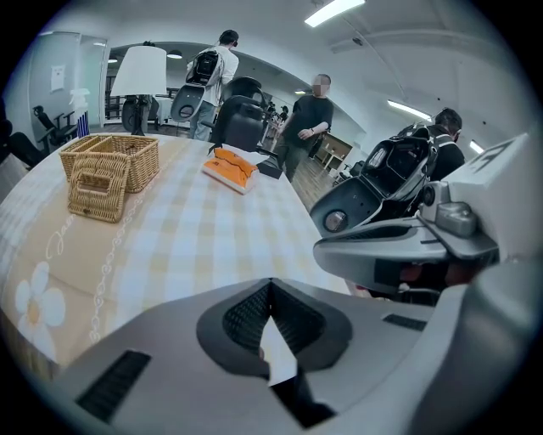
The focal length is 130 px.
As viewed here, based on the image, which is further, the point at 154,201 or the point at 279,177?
the point at 279,177

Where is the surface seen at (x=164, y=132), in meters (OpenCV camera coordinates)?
(-2.348, -1.854, 2.020)

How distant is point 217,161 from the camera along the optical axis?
1.136 ft

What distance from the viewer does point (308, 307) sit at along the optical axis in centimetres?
6.3

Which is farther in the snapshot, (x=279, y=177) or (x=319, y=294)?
(x=279, y=177)

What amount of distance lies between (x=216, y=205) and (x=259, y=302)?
0.839ft

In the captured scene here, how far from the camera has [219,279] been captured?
0.602 feet

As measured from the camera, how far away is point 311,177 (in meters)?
3.425

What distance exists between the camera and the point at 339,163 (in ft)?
14.183

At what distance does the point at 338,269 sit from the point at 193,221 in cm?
25.5

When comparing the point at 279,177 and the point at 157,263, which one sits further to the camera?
the point at 279,177

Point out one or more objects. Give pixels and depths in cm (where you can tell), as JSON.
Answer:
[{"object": "pack", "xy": [230, 166], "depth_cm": 34.7}, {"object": "holder", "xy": [98, 193]}]

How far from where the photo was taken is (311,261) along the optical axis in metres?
0.288

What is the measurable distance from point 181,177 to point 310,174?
12.538 ft

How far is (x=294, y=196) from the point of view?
1.577 ft

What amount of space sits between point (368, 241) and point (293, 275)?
0.193 metres

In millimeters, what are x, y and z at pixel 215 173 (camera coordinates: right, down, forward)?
(-161, -125, 341)

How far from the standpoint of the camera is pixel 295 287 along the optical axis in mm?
89
